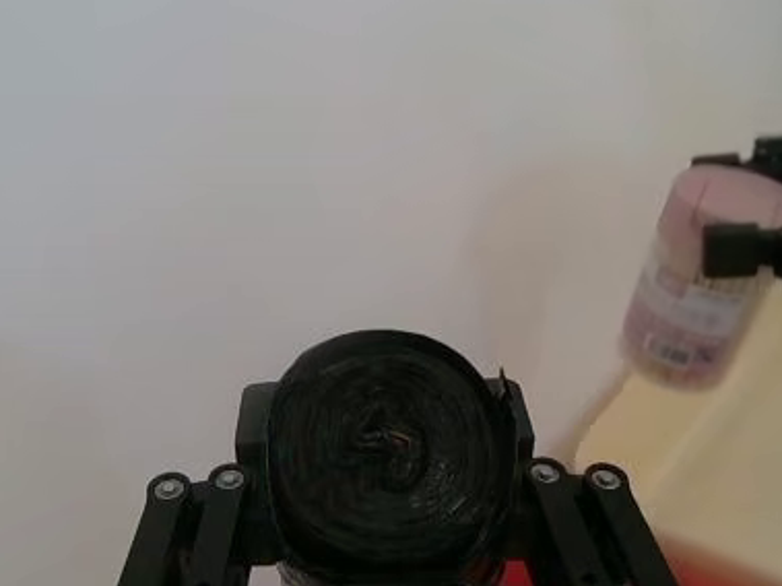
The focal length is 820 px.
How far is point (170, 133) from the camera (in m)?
0.279
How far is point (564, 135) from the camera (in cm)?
45.4
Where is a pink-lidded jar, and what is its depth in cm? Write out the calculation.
Position in the image: (686, 320)
Edges: (652, 246), (759, 305)
Size in the image = √((759 - 652)² + (305 - 246)²) = 122 px
True size ≈ 4.5 cm
Distance from the camera = focal length × true size / size in the image = 820 × 4.5 / 122 = 30.2 cm
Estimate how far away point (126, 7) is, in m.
0.259
